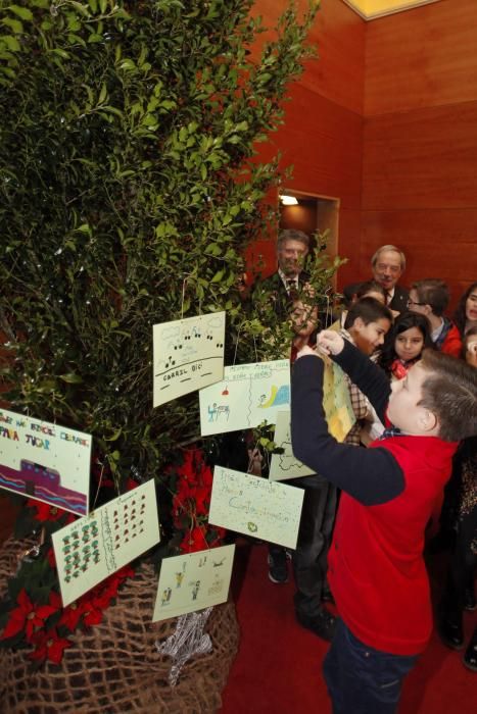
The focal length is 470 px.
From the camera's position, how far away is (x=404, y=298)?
3213mm

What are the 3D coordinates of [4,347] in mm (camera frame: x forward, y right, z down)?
(921, -461, -19)

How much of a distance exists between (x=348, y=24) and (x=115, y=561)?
467cm

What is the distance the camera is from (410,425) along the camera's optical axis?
1.03m

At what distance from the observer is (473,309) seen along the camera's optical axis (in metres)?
2.62

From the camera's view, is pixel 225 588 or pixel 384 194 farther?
pixel 384 194

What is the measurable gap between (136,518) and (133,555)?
9cm

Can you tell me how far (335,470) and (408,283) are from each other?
3.92 metres

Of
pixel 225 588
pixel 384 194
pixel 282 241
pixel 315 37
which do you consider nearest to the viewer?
pixel 225 588

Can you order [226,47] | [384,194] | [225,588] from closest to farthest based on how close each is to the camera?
[226,47]
[225,588]
[384,194]

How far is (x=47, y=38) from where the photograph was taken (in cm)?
79

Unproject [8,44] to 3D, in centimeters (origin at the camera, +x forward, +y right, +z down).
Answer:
(72, -35, -48)

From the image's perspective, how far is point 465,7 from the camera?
3.79m

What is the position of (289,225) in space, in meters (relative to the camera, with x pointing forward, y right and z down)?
(4.50, 0.49, -1.26)

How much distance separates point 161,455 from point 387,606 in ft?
2.19

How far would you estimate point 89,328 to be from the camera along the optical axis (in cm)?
104

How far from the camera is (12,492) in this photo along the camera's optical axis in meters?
1.12

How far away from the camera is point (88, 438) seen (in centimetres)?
93

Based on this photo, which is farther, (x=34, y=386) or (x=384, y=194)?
(x=384, y=194)

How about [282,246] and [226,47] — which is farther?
[282,246]

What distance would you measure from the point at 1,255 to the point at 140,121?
0.38 m

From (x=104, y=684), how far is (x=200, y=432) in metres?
0.67

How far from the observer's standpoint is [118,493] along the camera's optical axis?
1120 mm
